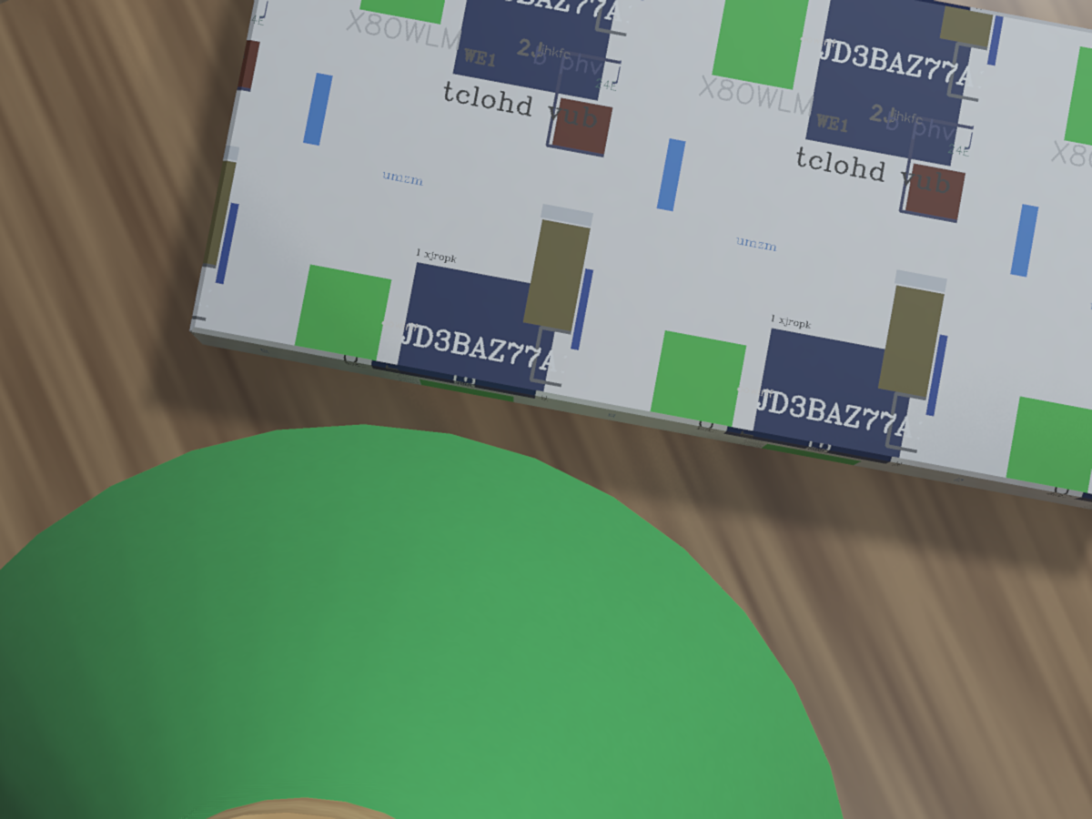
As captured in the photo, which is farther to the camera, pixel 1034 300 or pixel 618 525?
pixel 1034 300

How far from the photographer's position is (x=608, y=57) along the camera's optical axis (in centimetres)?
46.5

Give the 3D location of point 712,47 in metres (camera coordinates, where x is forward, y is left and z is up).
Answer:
(0.466, -0.027, 0.059)

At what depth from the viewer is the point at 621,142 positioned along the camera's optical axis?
46.4cm

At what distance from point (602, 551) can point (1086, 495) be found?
236mm

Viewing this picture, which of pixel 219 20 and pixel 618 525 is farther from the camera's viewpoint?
pixel 219 20

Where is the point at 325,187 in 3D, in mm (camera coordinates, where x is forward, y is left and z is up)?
(463, 36, 36)

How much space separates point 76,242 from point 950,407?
0.150 metres

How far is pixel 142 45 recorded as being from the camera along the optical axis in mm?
487

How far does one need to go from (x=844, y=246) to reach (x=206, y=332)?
105 millimetres

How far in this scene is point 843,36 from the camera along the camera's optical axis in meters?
0.466

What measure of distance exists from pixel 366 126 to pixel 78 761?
0.264m

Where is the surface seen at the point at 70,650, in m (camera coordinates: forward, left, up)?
(0.226, 0.038, -0.019)

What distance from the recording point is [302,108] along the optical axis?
1.522 feet

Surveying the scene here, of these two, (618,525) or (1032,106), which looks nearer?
(618,525)

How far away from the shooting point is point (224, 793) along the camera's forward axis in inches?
7.64

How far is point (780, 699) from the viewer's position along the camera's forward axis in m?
0.245

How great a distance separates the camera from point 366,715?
0.203 meters

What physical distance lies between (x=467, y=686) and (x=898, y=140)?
0.270 metres

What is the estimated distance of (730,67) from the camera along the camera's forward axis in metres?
0.466

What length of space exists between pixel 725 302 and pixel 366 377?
64 millimetres
